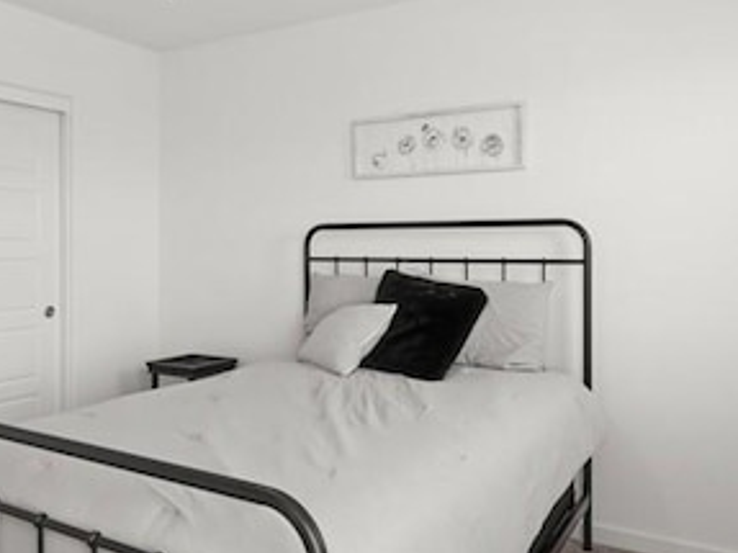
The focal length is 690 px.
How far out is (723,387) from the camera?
2777mm

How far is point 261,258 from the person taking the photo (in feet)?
12.9

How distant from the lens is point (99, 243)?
13.1ft

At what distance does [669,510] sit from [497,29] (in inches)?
87.0

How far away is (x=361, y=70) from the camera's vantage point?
356 cm

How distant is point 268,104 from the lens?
388cm

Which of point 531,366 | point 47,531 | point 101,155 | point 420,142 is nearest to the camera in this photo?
point 47,531

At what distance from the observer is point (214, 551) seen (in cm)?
130

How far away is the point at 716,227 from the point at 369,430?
66.2 inches

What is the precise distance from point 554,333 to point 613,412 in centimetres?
41

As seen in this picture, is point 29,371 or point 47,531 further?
point 29,371

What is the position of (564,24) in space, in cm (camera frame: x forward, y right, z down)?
(302, 86, -111)

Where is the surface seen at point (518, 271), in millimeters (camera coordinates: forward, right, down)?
(3160, 674, -29)

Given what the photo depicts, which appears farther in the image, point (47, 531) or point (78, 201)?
point (78, 201)

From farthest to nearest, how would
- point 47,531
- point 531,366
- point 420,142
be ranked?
point 420,142 > point 531,366 > point 47,531

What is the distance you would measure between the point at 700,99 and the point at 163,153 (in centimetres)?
306

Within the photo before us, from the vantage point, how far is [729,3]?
8.89ft

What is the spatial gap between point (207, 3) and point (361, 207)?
1.29 m

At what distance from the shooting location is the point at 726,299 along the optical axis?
2.76 metres

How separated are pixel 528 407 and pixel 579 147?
126 centimetres

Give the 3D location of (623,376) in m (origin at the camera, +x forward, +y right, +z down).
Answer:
(2.95, 1.07, 0.42)

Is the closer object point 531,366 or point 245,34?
point 531,366

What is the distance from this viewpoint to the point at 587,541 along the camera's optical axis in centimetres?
297
